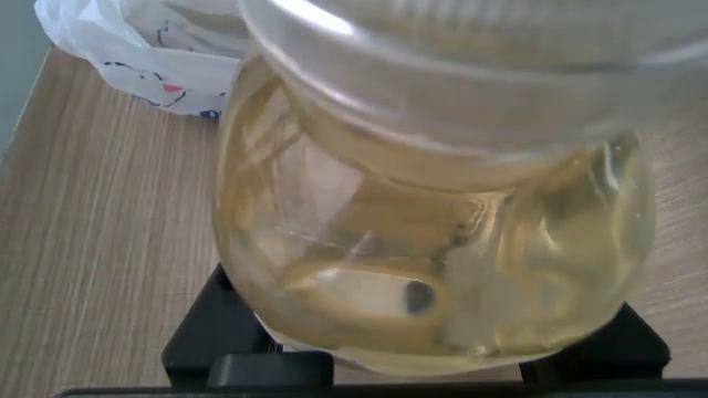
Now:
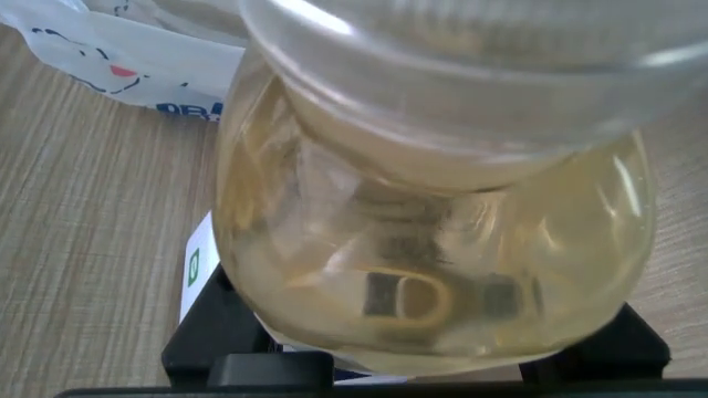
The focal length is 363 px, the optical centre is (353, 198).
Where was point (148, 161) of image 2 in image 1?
[198, 161]
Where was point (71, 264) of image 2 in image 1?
[151, 248]
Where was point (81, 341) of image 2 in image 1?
[167, 305]
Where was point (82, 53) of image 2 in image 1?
[142, 77]
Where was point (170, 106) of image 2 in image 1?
[212, 112]
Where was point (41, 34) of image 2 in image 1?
[111, 66]
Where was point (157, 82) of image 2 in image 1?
[199, 93]
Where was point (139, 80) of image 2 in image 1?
[185, 93]
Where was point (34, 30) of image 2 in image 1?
[106, 63]
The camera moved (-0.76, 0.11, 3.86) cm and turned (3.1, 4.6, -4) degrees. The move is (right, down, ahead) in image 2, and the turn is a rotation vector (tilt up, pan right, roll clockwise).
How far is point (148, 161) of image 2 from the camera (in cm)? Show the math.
Match in image 1: (198, 161)
Lens distortion: small
With the camera's turn undone = (198, 161) rotated by (-3.1, -4.6, 4) degrees = (166, 168)
Disparity in x = 166 - 148 = 18 px
Pixels from centre = 166 - 353 = -187 px
Depth = (focal length · move right - pixels from centre · move ahead) / disparity = (363 · (-0.76) - (-187) · 3.86) / 18 = (-275.88 - (-721.82)) / 18 = 445.94 / 18 = 24.8 cm
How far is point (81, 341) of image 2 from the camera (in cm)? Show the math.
Match in image 1: (167, 305)
Lens distortion: small
With the camera's turn undone = (167, 305) rotated by (-3.1, -4.6, 4) degrees = (117, 317)
Disparity in x = 117 - 81 = 36 px
Pixels from centre = 117 - 353 = -236 px
Depth = (focal length · move right - pixels from centre · move ahead) / disparity = (363 · (-0.76) - (-236) · 3.86) / 36 = (-275.88 - (-910.96)) / 36 = 635.08 / 36 = 17.6 cm
